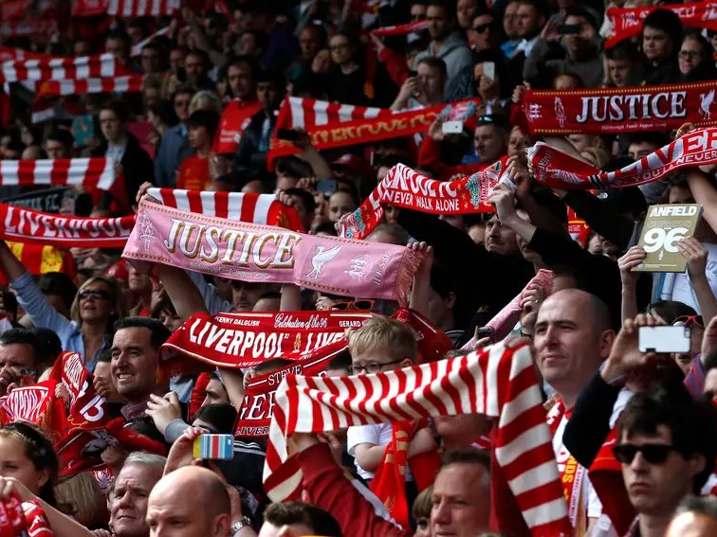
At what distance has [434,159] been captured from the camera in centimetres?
1858

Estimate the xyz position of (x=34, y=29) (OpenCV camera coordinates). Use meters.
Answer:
(-4.14, -3.05, 36.71)

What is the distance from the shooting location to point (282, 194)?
16231 mm

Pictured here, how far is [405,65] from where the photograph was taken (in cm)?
2352

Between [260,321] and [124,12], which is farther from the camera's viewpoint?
[124,12]

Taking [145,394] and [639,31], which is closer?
[145,394]

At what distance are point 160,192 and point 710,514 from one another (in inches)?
401

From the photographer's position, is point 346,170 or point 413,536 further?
point 346,170

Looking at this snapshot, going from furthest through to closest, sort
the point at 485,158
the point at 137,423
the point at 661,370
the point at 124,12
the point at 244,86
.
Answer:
the point at 124,12
the point at 244,86
the point at 485,158
the point at 137,423
the point at 661,370

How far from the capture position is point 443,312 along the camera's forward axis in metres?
13.9

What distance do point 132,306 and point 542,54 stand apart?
3.51m

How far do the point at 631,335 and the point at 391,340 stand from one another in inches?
99.8

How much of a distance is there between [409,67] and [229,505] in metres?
14.4

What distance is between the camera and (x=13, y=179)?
2385 centimetres

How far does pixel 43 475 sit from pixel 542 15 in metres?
11.5

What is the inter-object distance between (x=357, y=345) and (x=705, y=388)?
8.28 ft

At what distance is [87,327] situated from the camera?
16861 millimetres

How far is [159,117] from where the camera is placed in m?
25.9

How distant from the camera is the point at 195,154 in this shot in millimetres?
23473

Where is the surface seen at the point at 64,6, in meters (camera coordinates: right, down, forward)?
(-3.81, -3.40, 37.22)

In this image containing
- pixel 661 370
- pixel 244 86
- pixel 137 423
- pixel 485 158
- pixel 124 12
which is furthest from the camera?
pixel 124 12

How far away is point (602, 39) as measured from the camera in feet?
67.9

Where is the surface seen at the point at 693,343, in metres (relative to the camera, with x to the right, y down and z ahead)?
(1.13, 0.25, 9.69)
